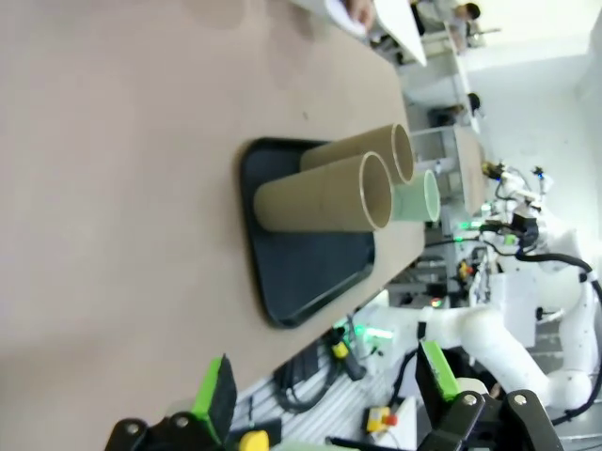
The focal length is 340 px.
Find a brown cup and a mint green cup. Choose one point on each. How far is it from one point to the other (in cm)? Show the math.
Brown cup: at (345, 194), depth ≈ 34.1 cm
Mint green cup: at (417, 199), depth ≈ 52.9 cm
Offset across the image ≈ 14.1 cm
Depth offset = 52.9 - 34.1 = 18.8 cm
Straight-line distance = √(offset across the image² + depth offset²) = √(14.1² + 18.8²) = 23.5 cm
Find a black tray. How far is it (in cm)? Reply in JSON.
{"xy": [304, 270], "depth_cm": 50.7}
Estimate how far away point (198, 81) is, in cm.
37.1
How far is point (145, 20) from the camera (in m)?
0.306
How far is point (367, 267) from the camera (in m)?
0.669
